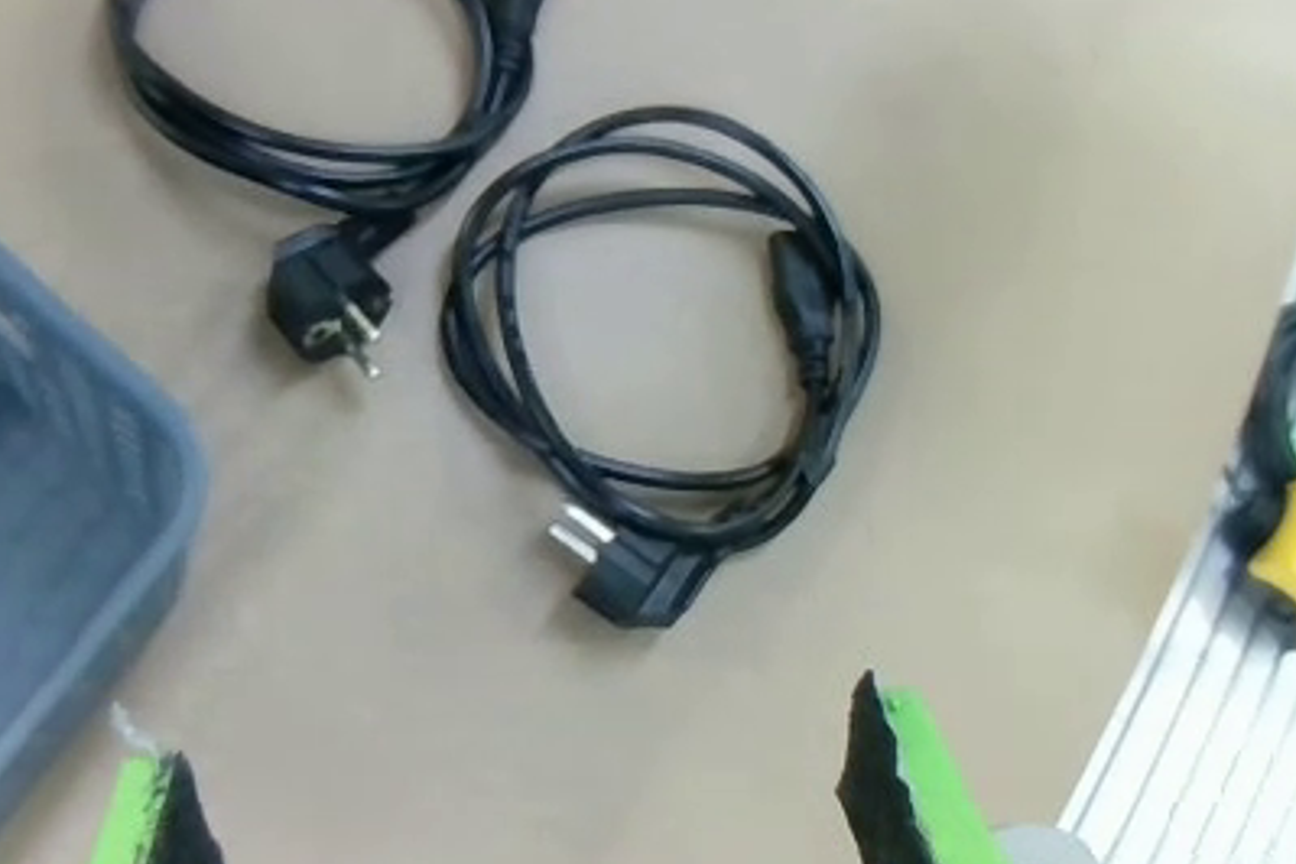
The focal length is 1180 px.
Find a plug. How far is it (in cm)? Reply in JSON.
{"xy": [326, 293], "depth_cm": 36.7}
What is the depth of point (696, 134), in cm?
44.8
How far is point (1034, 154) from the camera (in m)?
0.49
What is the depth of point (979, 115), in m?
0.48
